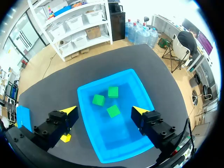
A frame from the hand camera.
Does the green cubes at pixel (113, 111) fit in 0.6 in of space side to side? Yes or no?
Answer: no
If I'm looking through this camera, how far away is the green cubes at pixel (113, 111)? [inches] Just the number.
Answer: 7.5
